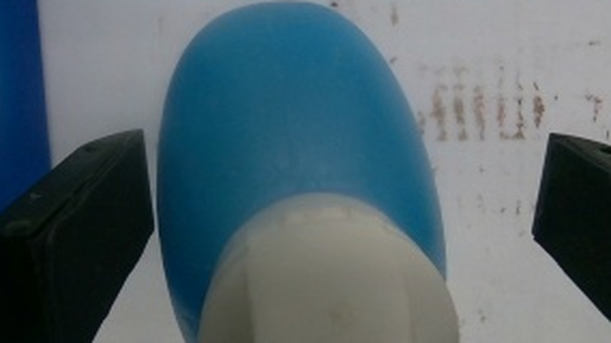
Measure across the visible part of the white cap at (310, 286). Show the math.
Real size ≈ 2.4 cm
Edge pixels: (213, 286), (444, 286)
Size in pixels = 444 - 213 = 231 px
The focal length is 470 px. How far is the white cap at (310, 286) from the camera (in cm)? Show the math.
Depth = focal length · real size / size in pixels = 470 · 2.4 / 231 = 4.9 cm
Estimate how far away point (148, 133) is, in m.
0.237
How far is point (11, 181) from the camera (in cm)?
19.6
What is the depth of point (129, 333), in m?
0.247
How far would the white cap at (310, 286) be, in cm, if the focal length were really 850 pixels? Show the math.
Depth = focal length · real size / size in pixels = 850 · 2.4 / 231 = 8.8 cm
